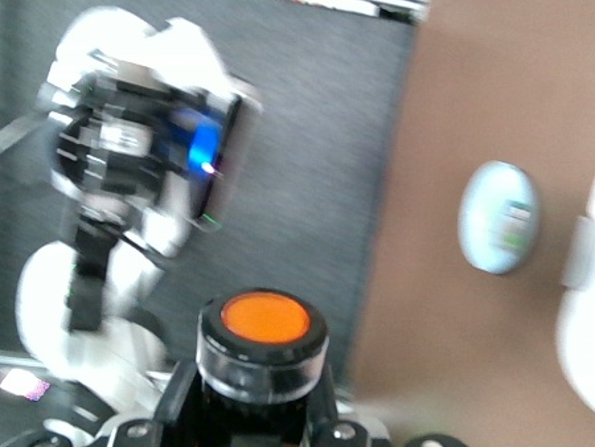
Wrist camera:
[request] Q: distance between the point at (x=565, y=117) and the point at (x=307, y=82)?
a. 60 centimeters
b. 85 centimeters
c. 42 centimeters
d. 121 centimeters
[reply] b
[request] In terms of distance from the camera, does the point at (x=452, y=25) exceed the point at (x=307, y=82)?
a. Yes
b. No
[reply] b
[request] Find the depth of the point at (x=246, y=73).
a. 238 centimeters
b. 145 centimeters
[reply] b
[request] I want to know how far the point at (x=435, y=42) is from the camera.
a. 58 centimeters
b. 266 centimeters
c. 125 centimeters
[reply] c
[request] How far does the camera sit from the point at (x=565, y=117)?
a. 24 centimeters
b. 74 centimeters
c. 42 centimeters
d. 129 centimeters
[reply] b
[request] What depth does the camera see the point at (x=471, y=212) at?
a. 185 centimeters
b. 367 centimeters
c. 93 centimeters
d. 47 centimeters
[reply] c
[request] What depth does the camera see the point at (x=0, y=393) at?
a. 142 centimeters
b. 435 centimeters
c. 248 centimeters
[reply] a
